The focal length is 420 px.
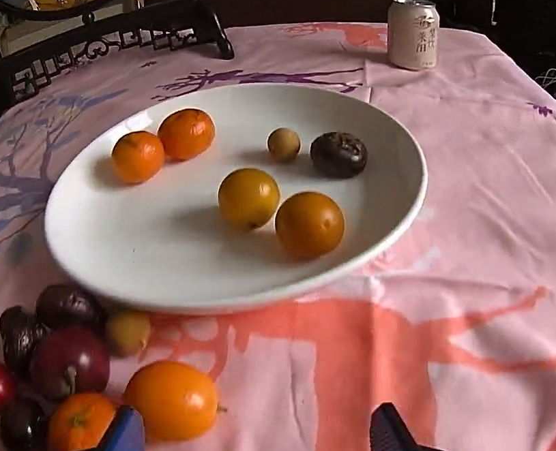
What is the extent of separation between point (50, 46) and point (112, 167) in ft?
1.240

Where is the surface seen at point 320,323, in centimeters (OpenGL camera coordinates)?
(2.2, -4.9, -20.7)

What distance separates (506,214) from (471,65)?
33.6 centimetres

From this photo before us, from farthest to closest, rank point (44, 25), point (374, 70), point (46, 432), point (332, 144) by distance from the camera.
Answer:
point (44, 25) > point (374, 70) > point (332, 144) > point (46, 432)

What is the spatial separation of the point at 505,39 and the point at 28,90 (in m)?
3.036

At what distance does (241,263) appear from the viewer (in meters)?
0.235

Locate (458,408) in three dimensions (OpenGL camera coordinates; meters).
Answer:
(0.082, -0.078, -0.161)

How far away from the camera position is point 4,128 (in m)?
0.509

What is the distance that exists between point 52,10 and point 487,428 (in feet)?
2.251

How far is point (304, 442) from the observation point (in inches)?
6.27

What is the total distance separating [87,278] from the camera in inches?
7.88

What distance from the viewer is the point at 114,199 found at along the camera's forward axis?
0.976 ft

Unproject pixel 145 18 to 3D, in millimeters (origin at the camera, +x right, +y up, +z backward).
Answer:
(-191, 324, -561)

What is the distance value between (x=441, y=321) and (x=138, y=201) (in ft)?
0.711

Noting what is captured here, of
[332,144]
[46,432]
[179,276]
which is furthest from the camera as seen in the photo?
[332,144]

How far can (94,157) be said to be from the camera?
0.313m

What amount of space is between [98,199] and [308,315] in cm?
18.2

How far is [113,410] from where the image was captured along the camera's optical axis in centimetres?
15.4

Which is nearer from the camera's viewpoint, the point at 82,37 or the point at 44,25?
the point at 82,37

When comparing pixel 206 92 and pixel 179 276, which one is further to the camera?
pixel 206 92

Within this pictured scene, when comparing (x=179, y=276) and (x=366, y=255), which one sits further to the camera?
(x=179, y=276)

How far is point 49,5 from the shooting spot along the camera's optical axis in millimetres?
493

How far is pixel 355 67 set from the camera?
19.14 inches
